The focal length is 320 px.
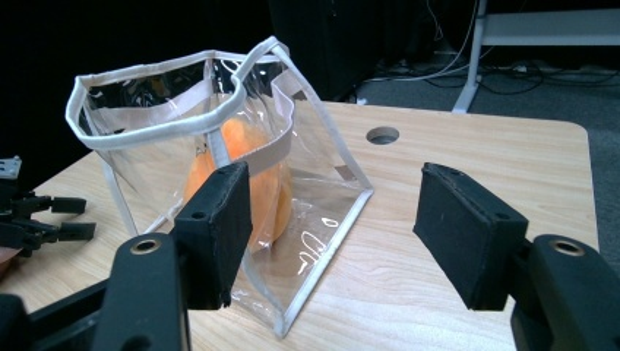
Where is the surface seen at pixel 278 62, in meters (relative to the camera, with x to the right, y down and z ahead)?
(-0.030, -0.112, 0.314)

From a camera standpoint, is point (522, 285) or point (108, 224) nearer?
point (522, 285)

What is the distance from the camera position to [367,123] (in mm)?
518

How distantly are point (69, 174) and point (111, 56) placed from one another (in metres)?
0.62

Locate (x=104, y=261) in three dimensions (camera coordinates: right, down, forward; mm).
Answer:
(-260, 109, 400)

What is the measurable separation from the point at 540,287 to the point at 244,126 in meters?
0.28

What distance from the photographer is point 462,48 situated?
68.76 inches

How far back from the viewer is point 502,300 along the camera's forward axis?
2.97 inches

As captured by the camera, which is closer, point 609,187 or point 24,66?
point 24,66

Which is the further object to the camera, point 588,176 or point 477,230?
point 588,176

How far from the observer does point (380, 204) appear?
0.38 meters

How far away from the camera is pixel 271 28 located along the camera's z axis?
1.44 metres

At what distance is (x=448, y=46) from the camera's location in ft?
6.06

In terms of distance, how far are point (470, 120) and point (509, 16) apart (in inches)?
53.69

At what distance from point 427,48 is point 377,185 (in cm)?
178.9

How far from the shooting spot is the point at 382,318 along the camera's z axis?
27.8cm

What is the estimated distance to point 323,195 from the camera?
0.41 meters
